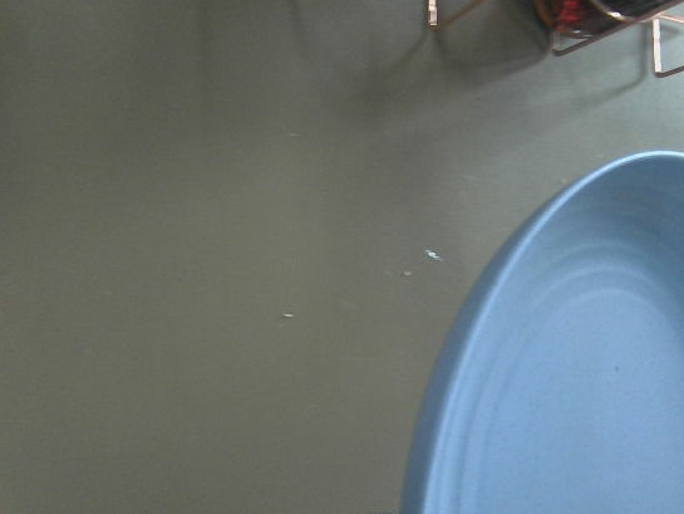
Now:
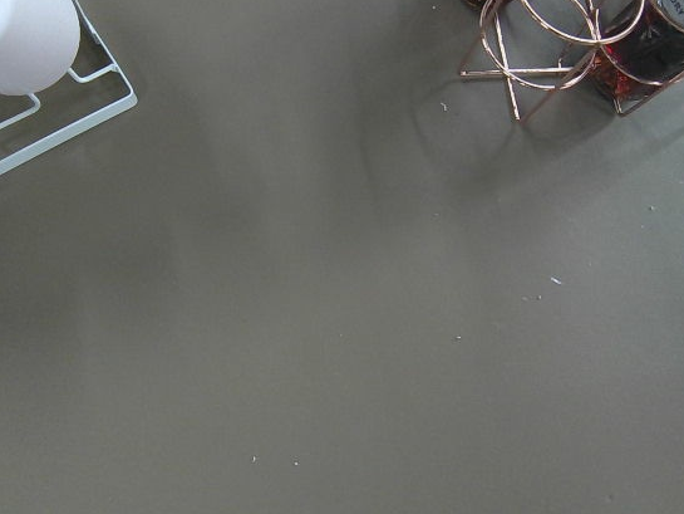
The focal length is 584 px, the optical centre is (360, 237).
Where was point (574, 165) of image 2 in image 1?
[487, 105]
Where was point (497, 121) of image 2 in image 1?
[405, 20]
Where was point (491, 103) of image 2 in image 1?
out of view
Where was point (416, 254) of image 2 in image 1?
[254, 185]
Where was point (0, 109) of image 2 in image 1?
out of view
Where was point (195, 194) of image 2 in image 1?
out of view
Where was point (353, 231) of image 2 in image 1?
[164, 133]
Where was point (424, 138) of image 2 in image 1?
[299, 18]
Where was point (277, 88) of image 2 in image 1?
out of view
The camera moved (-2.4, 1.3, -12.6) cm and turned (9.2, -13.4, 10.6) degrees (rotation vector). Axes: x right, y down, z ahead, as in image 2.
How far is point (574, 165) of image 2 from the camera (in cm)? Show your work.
Same point in image 1: (487, 105)
Lens distortion: small
Without the rotation = (487, 105) rotated by (-9.2, 13.4, -10.6) degrees = (614, 159)
Parallax in x = 614 − 574 = 40 px
Pixels from centre = 614 − 360 = 254 px
Depth = (focal length × move right − pixels from centre × move ahead) / parallax = (584 × (-2.4) − 254 × (-12.6)) / 40 = (-1401.6 − (-3200.4)) / 40 = 1798.8 / 40 = 45.0 cm
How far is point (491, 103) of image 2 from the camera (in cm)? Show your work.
Same point in image 1: out of view, so can't triangulate
Depth ≈ 45.7 cm
